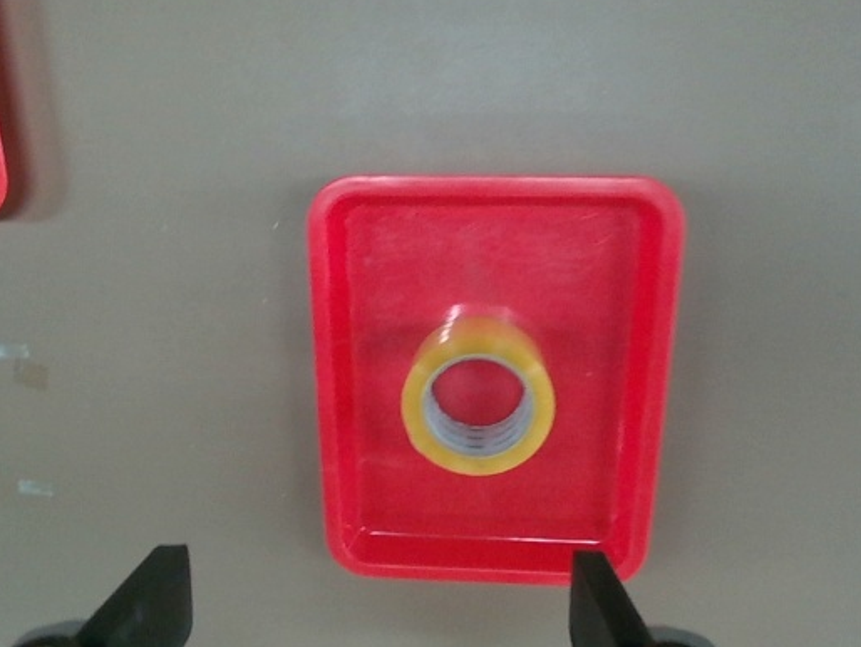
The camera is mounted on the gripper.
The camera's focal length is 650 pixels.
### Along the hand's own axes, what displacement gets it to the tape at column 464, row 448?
1.6 inches right, 2.7 inches down, 12.8 inches forward

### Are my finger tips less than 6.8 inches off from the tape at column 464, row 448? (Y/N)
N

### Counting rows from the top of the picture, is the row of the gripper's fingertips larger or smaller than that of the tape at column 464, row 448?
larger

